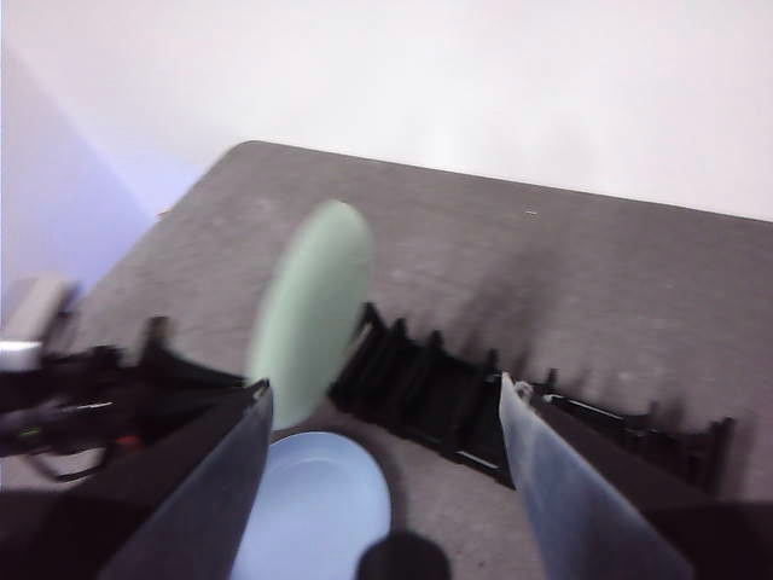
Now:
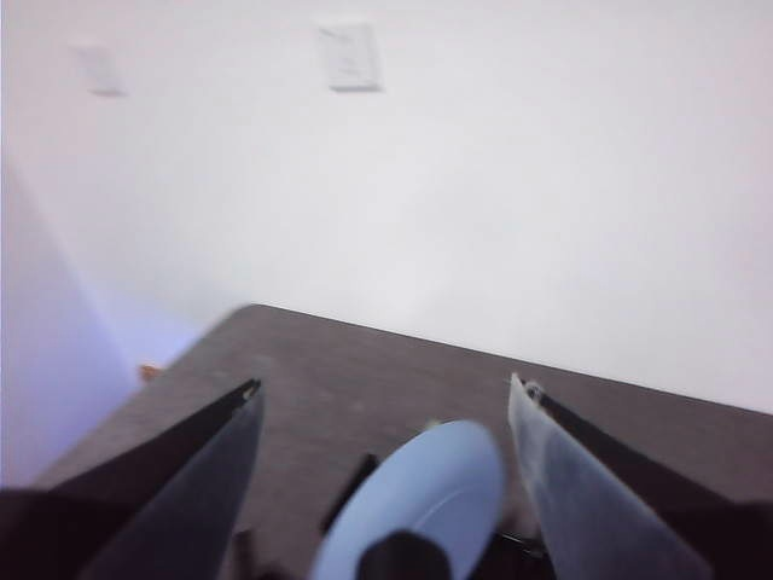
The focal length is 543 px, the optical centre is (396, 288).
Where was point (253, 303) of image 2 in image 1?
[250, 140]
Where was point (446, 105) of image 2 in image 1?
out of view
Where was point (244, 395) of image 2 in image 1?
on the gripper
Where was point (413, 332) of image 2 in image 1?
[423, 162]
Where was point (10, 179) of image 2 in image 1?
out of view
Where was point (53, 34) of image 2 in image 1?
out of view
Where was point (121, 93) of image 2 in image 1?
out of view
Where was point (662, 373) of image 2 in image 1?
[714, 193]
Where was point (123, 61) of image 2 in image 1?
out of view
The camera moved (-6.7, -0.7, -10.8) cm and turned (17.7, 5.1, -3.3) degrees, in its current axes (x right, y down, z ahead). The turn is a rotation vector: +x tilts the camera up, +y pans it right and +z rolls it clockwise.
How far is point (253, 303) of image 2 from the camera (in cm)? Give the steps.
In image 1: (250, 140)
Lens distortion: small
Corrected for the turn = (250, 140) rotated by (-17.7, -5.1, 3.3) degrees = (207, 300)
Parallax in x = 207 - 253 = -46 px
Pixels from centre = 207 - 396 = -189 px
Depth = (focal length · move right - pixels from centre · move ahead) / parallax = (543 · (-6.7) - (-189) · (-10.8)) / (-46) = (-3638.1 - 2041.2) / (-46) = -5679.3 / (-46) = 123.5 cm
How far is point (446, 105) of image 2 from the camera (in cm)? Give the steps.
In image 1: out of view, so can't triangulate
Depth ≈ 77.5 cm
